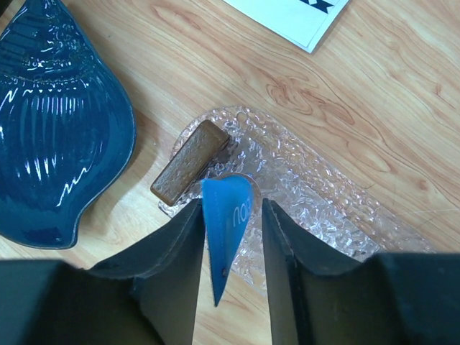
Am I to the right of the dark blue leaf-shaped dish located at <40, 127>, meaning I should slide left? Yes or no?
Yes.
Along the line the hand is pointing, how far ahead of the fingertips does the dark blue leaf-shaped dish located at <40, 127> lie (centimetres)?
11.4 centimetres.
